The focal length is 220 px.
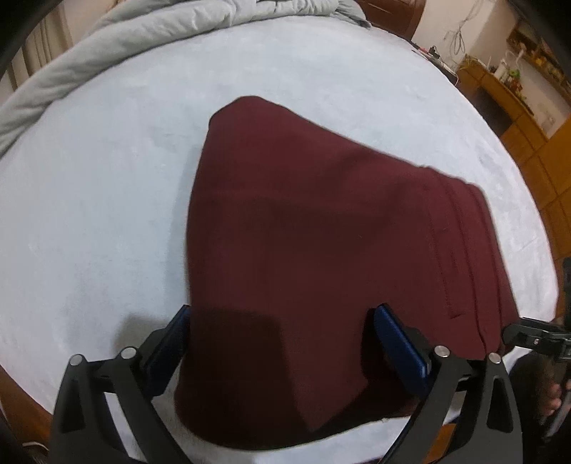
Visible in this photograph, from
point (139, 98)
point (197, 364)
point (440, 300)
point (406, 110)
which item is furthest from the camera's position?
point (406, 110)

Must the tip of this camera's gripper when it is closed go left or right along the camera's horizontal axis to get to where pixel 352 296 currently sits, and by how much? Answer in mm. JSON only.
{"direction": "right", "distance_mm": 39}

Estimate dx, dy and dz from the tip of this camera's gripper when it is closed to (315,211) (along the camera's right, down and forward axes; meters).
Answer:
(0.020, -0.055, 0.002)

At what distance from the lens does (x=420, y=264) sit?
0.13m

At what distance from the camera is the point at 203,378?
0.09 metres

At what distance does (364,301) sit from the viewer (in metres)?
0.12

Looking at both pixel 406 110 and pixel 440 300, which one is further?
pixel 406 110

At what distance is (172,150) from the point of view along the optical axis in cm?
17.9

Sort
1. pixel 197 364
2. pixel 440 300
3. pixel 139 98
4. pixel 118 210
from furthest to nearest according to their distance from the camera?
1. pixel 139 98
2. pixel 118 210
3. pixel 440 300
4. pixel 197 364

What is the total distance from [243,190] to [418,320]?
0.453 ft

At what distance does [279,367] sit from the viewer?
0.10m

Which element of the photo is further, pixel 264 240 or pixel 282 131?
pixel 282 131

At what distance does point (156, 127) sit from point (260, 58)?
265 mm

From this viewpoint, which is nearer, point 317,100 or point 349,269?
point 349,269

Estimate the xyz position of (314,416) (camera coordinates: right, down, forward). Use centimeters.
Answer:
(1.6, 8.8, 8.8)

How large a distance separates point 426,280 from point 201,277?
0.462 feet

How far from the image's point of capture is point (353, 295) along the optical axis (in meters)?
0.12

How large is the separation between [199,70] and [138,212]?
0.27 metres

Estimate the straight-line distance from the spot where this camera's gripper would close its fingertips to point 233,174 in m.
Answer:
0.09

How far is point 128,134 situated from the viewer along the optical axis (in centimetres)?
17.9

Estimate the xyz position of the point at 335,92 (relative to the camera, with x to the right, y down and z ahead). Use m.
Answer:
(0.084, -0.243, 0.279)

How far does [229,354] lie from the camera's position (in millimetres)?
96

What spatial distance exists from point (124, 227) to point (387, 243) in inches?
7.67

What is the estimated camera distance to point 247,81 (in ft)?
0.82

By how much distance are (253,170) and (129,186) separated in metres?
0.12

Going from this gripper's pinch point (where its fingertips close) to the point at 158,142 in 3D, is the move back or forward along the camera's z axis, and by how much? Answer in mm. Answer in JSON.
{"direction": "forward", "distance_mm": 50}

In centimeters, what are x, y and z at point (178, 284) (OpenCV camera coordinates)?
(-7.2, 2.7, 13.8)
